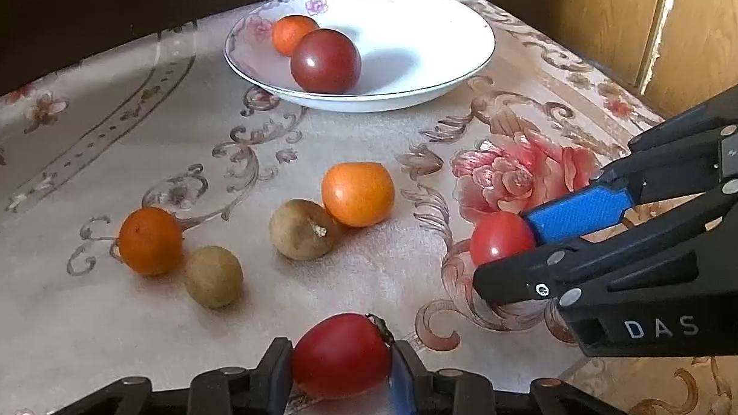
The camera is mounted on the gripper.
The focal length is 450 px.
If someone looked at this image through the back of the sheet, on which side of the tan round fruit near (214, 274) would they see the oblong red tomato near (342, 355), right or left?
left

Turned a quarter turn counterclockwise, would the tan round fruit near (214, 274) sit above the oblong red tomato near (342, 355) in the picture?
no

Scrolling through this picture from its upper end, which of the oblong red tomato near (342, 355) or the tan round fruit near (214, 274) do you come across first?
the tan round fruit

